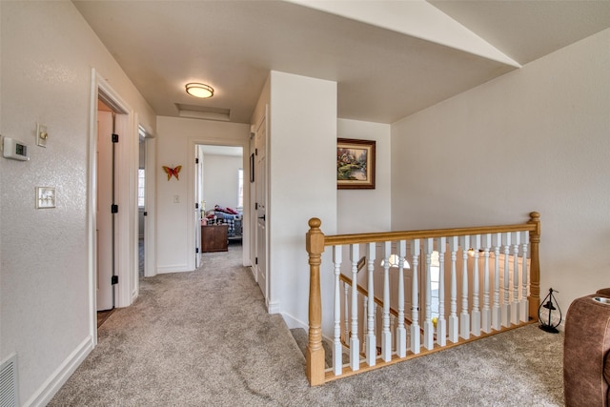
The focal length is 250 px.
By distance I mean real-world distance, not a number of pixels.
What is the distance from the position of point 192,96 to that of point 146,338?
2577mm

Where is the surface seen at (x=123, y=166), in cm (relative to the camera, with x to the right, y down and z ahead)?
(-184, -38, 257)

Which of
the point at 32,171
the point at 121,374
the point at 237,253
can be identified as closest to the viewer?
the point at 32,171

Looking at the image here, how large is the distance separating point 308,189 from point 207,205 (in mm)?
5766

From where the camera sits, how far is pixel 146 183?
3465mm

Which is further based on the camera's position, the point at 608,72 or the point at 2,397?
the point at 608,72

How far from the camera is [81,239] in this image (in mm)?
1727

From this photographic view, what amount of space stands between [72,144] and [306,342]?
90.0 inches

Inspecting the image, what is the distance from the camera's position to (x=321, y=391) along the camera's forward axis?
1.44 metres

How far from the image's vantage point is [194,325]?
219 cm

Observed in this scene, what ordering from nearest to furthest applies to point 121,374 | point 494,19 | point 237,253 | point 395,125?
1. point 121,374
2. point 494,19
3. point 395,125
4. point 237,253

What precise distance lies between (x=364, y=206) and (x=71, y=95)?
353 centimetres

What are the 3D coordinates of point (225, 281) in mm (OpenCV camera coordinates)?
(-1054, 1035, 3363)

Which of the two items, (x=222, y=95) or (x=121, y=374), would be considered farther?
(x=222, y=95)

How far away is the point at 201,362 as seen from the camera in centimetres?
169

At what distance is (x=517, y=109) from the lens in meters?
2.40

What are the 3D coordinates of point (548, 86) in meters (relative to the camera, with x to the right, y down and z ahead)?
(2.08, -1.00, 2.17)

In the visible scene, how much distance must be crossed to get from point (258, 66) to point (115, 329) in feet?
8.54

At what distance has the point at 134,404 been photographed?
4.41 ft

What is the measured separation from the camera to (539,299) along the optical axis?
2.22 meters

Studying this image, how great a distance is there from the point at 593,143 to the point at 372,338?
2.21m

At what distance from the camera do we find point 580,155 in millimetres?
1979

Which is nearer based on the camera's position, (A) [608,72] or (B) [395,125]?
(A) [608,72]
